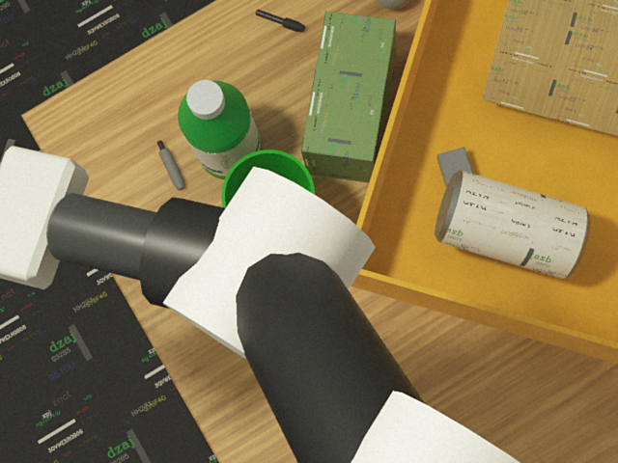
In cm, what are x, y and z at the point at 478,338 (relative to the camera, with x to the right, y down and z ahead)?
(15.2, 9.6, 103.0)

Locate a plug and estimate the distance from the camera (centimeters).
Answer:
(283, 21), 110.5 centimeters

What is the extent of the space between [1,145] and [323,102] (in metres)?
1.11

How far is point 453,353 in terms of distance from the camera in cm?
102.9

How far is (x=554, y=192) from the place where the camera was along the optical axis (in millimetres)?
1052

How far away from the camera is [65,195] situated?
2.405 ft

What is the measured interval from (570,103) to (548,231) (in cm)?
12.6

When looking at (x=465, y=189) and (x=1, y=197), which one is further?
(x=465, y=189)

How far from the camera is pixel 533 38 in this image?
978mm

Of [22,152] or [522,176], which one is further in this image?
[522,176]

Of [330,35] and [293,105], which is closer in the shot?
[330,35]

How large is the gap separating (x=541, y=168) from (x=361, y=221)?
19.0 cm

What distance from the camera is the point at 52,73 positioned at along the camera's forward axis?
6.585 ft

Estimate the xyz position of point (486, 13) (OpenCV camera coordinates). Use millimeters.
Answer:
(169, -208, 1096)

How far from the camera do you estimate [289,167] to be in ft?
3.29

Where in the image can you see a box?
(350, 96)

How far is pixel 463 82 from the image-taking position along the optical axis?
1.08 metres

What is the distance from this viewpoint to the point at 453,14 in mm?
1098

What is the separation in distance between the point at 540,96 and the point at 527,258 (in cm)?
15.0
